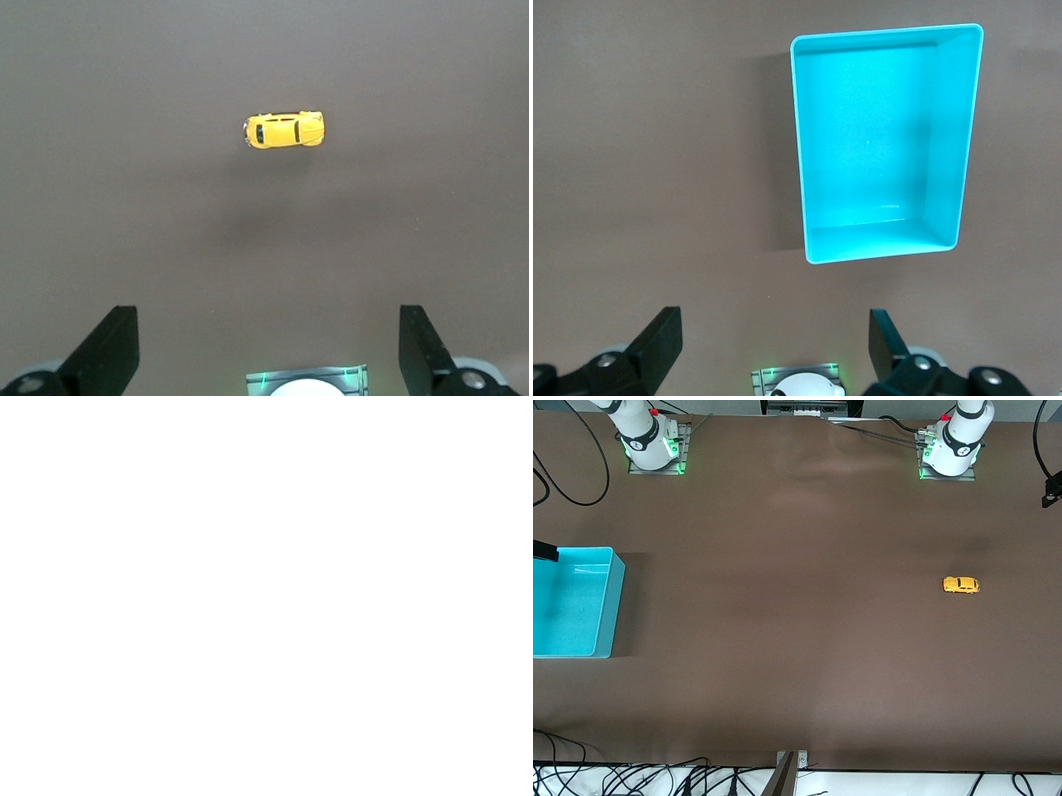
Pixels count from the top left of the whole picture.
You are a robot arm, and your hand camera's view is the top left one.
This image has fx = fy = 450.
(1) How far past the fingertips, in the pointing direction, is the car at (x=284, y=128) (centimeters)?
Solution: Roughly 43.0 cm ahead of the tips.
